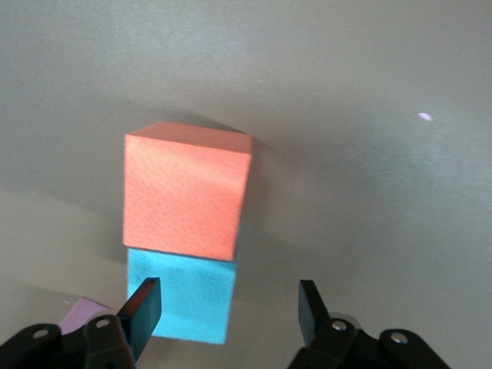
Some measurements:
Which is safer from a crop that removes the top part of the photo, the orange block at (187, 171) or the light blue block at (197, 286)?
The light blue block.
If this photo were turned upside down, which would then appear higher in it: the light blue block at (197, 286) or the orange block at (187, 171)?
The light blue block.
